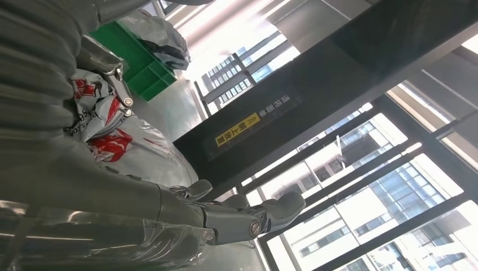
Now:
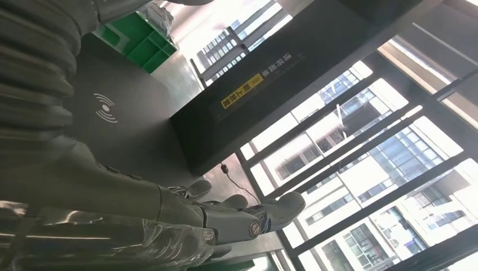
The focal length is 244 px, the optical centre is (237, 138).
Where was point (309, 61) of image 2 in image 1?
[308, 105]
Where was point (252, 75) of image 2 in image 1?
[249, 115]
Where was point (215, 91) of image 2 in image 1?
[210, 126]
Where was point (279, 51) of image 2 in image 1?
[278, 92]
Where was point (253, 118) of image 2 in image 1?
[247, 159]
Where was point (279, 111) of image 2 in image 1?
[275, 154]
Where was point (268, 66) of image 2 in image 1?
[265, 107]
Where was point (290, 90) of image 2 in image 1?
[287, 133]
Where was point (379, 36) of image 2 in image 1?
[380, 86]
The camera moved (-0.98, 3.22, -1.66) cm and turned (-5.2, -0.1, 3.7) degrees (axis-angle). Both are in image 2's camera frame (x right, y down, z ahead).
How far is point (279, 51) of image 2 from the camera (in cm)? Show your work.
Match in image 1: (278, 92)
Lens distortion: small
Without the rotation = (278, 92) rotated by (5.2, 0.1, -3.7) degrees = (276, 66)
Parallax in y = 66 - 51 = 15 px
Pixels from centre = 66 - 138 = -72 px
Depth = (focal length * move down - pixels from centre * move ahead) / parallax = (244 * 3.22 - (-72) * (-1.66)) / 15 = (785.68 - 119.52) / 15 = 666.16 / 15 = 44.4 cm
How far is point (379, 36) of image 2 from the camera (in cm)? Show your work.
Match in image 1: (380, 86)
Lens distortion: small
Without the rotation = (380, 86) rotated by (5.2, 0.1, -3.7) degrees = (380, 53)
Parallax in y = 53 - 36 = 17 px
Pixels from centre = 53 - 138 = -85 px
Depth = (focal length * move down - pixels from centre * move ahead) / parallax = (244 * 3.22 - (-85) * (-1.66)) / 17 = (785.68 - 141.1) / 17 = 644.58 / 17 = 37.9 cm
